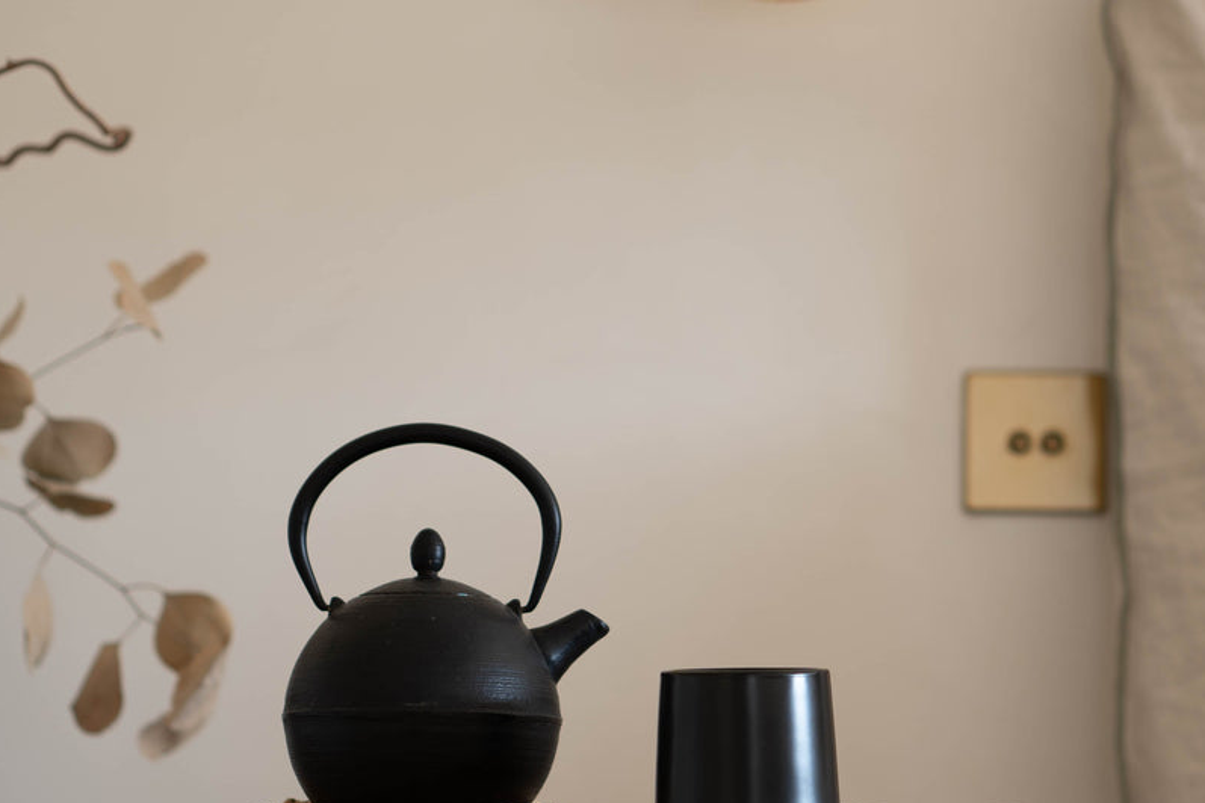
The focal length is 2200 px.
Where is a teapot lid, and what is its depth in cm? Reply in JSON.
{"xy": [427, 573], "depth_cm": 112.7}
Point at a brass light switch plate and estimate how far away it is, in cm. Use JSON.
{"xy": [1036, 442], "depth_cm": 156.6}
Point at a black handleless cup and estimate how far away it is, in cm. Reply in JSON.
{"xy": [746, 761], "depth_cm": 100.1}
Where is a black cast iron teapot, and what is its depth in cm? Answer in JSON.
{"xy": [428, 669], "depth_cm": 106.4}
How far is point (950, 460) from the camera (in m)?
1.582
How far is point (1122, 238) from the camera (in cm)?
152.0
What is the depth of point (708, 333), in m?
1.613
